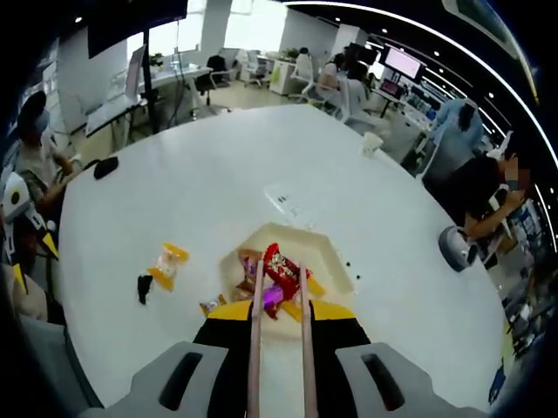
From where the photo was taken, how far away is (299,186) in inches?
17.49

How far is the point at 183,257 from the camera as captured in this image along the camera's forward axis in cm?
27.9

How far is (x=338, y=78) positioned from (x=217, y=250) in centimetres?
195.9

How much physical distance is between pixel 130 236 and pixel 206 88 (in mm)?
2116

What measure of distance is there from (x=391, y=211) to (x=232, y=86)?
414.9 cm

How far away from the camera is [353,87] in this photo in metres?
1.305

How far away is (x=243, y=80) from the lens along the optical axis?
3520 millimetres

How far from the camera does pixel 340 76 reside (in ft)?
5.129

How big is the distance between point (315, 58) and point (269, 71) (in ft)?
6.846

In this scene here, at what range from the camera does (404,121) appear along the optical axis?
171.4cm

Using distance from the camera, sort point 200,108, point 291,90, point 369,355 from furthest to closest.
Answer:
point 291,90, point 200,108, point 369,355

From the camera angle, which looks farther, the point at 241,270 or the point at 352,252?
the point at 352,252

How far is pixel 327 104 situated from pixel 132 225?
2.394 meters

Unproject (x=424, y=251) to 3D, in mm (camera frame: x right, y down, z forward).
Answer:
(397, 101, 398)

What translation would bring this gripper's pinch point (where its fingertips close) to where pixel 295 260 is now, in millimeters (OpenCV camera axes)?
(12, 25, 190)

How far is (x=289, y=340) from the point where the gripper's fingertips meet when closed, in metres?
0.175

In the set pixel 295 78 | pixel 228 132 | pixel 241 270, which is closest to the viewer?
pixel 241 270

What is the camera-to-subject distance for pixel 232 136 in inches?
21.16

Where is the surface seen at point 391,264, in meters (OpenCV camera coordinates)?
(0.248, 0.111, 0.355)

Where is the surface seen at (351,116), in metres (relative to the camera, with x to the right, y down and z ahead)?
(0.665, -0.948, 1.495)

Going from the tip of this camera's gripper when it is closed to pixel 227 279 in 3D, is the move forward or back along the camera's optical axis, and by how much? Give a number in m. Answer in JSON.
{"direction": "forward", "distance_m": 0.150}

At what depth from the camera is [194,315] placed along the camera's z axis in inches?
9.11

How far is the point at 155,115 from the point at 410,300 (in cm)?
118.6

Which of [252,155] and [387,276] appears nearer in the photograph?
[387,276]

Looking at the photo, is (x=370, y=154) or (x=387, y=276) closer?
(x=387, y=276)

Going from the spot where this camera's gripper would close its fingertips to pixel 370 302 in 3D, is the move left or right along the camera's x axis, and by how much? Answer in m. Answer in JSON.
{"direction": "right", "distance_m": 0.155}

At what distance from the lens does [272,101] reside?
2818 millimetres
